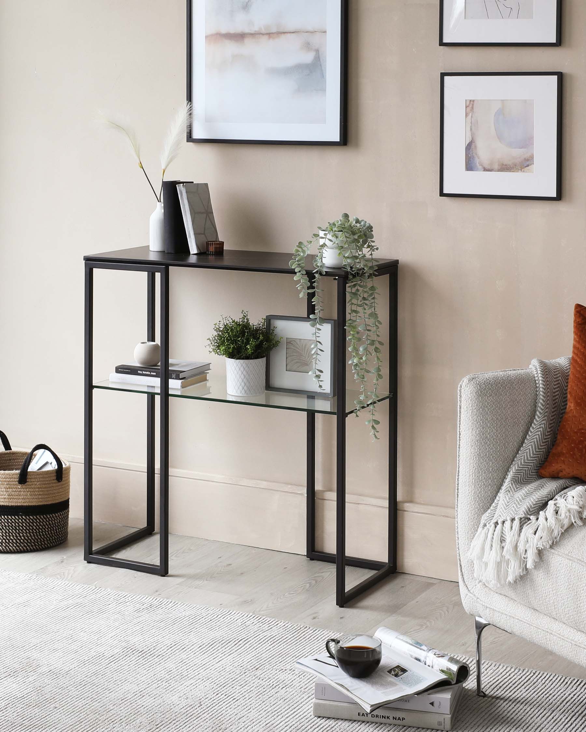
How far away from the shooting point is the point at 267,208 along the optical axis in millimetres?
5387

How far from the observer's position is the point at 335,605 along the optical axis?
15.8 feet

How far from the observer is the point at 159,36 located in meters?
5.52

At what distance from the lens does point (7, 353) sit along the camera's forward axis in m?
6.35

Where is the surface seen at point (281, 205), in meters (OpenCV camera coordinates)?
(-0.04, -0.52, 5.35)

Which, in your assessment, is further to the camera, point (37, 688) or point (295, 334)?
point (295, 334)

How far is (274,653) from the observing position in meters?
4.22

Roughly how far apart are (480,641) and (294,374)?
148cm

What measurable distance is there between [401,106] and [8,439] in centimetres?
229

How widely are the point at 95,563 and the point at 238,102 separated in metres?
1.55

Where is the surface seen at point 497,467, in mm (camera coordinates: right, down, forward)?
(464, 229, 3767)

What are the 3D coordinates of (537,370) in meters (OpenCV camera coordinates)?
(0.59, 0.01, 3.99)

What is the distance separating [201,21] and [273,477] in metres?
1.53

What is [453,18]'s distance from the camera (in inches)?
187

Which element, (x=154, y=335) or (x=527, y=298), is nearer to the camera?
(x=527, y=298)

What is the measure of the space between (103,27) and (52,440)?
157 centimetres

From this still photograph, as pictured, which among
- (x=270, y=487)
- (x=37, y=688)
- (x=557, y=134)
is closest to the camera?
(x=37, y=688)

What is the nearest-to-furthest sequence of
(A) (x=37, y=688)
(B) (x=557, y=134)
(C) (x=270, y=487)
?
(A) (x=37, y=688)
(B) (x=557, y=134)
(C) (x=270, y=487)

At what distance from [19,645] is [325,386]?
1237 millimetres

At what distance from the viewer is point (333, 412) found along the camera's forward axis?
15.5ft

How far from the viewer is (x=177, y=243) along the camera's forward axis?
5.23 metres

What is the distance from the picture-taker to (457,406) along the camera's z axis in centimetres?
453

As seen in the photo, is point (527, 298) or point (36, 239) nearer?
point (527, 298)
